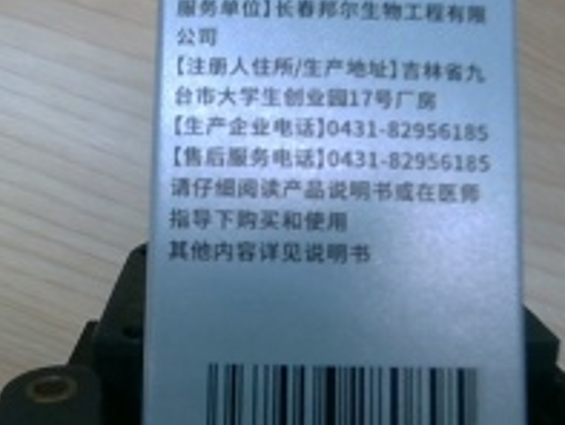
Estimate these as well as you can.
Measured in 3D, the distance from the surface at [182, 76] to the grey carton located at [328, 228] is 2.2 centimetres.
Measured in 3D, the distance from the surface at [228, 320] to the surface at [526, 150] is 12.3 centimetres.
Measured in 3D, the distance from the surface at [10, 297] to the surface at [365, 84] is 11.4 centimetres.
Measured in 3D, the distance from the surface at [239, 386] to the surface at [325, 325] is 1.1 centimetres.
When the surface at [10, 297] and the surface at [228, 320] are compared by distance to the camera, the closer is the surface at [228, 320].
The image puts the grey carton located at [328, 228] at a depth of 6.5 centimetres.
